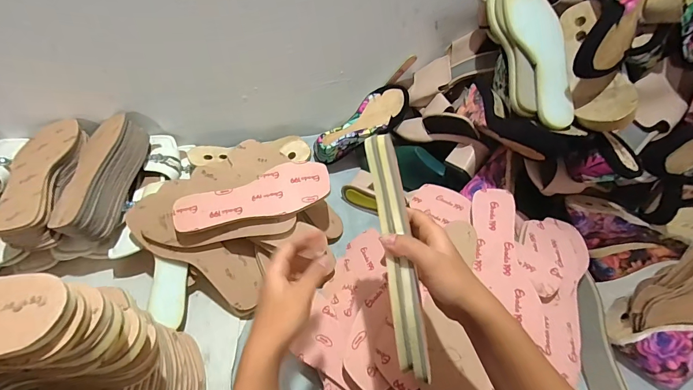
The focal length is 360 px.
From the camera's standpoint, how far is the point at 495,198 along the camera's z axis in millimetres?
540

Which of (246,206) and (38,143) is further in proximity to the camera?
(38,143)

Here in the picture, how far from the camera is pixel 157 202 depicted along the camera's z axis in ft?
1.83

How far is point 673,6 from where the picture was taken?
0.52m

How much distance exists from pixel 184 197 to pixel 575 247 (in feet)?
2.01

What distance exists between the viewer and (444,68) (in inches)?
28.25

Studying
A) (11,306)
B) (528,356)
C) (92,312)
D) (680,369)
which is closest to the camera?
(11,306)

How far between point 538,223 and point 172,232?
57.1 centimetres

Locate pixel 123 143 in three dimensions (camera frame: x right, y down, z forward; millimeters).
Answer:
(-389, -89, 624)

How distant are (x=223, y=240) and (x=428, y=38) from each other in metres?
0.56

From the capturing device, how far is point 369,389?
1.452ft

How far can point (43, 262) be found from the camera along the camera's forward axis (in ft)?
1.98

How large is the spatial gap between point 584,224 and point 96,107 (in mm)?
913

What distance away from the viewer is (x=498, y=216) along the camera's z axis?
52.5 centimetres

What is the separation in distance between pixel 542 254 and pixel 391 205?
0.31 meters

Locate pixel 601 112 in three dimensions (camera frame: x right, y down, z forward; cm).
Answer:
(36.1, -11.7, 50.7)

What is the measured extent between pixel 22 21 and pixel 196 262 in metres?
0.52

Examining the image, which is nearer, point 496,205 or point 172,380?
point 172,380

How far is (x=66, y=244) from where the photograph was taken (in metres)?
0.58

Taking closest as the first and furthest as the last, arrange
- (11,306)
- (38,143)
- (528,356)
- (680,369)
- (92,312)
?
(11,306), (92,312), (528,356), (680,369), (38,143)

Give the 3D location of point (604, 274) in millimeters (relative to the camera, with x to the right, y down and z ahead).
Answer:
(440, 136, 611)

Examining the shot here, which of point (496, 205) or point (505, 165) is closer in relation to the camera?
point (496, 205)

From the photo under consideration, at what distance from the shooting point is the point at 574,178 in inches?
22.45
